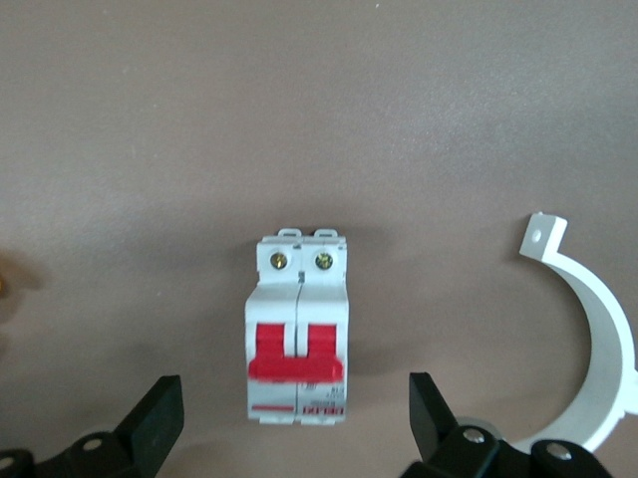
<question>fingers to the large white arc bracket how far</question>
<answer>15.1cm</answer>
